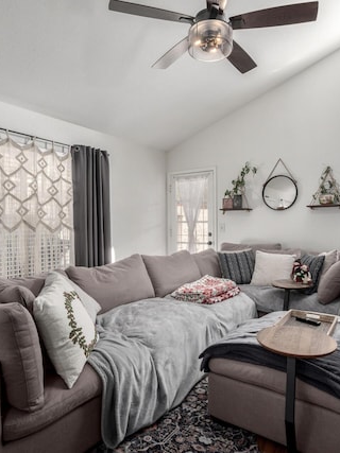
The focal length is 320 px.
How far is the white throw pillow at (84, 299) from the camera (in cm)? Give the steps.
Opposite edges: (70, 280), (96, 321)
Real size ≈ 34.4 cm
Size in the image = √((96 − 70)² + (321 − 280)²) = 49 px
Depth = focal length × real size ÷ size in the image = 320 × 34.4 ÷ 49 = 224.7 cm
